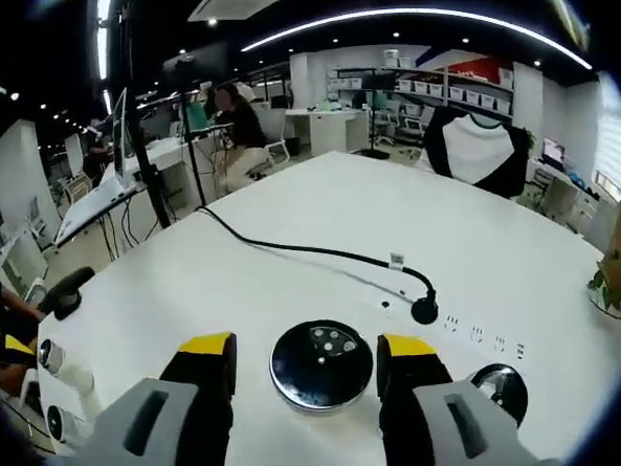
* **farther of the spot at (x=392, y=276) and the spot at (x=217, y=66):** spot at (x=217, y=66)
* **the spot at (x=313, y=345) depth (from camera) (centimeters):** 10.3
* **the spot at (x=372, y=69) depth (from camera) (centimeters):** 367.8
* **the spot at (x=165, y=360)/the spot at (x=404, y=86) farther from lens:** spot at (x=404, y=86)
